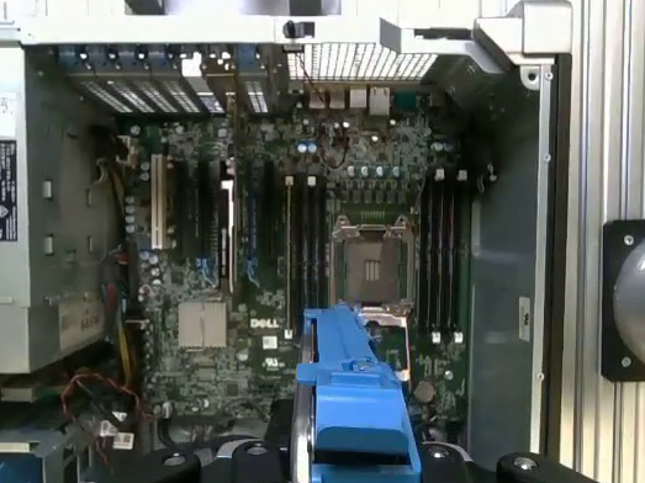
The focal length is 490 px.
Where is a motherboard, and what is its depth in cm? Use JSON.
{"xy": [263, 218], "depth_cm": 45.6}
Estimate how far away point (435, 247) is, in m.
0.459
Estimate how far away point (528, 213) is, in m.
0.341
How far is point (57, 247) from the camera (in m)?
0.351
